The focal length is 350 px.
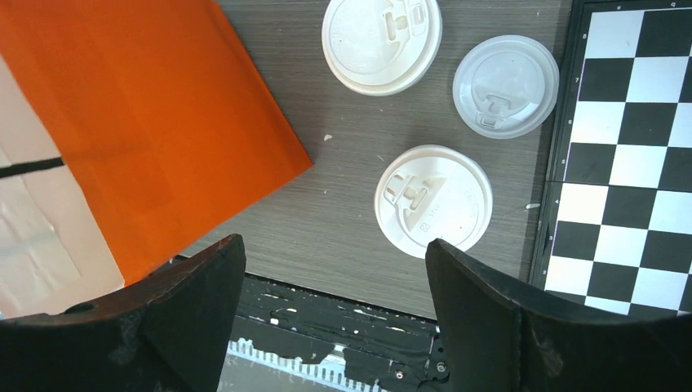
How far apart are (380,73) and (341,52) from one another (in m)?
0.035

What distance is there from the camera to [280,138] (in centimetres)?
39.2

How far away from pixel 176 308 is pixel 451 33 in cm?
35.4

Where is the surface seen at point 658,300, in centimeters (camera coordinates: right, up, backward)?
(28.8, -9.1, -31.8)

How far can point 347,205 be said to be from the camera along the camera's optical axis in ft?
1.357

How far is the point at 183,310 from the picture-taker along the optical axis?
0.296 feet

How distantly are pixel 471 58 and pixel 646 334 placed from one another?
1.088 ft

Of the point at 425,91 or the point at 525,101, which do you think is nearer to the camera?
the point at 525,101

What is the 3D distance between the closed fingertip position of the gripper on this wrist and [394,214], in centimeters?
13.2

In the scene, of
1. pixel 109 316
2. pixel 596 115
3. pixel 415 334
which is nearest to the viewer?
pixel 109 316

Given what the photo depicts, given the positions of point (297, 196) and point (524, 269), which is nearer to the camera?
point (524, 269)

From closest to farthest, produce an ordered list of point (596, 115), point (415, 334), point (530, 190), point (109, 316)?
point (109, 316), point (596, 115), point (530, 190), point (415, 334)

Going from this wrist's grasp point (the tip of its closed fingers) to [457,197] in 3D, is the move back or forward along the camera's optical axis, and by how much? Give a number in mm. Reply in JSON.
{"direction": "forward", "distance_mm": 109}

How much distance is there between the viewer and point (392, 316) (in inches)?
16.67

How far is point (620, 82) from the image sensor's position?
11.60 inches

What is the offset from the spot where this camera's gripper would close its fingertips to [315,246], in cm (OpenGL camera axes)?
(-2.9, -3.8, -28.8)

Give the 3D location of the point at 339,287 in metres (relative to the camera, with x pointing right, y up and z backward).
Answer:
(-0.003, -0.109, -0.439)

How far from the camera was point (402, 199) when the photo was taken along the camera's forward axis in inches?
10.65

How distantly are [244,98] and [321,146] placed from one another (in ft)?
0.323

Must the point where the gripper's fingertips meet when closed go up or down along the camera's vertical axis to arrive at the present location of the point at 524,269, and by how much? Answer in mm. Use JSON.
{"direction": "down", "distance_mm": 55}

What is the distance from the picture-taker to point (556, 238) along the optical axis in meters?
0.334

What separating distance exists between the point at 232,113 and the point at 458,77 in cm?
22.2

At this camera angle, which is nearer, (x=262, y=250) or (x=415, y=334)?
(x=415, y=334)

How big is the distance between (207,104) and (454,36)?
248mm

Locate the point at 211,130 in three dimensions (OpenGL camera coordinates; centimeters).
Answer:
(-11.9, 6.4, -32.4)

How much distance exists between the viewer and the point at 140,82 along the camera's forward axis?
0.286 metres

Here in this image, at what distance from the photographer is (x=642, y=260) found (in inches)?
12.40
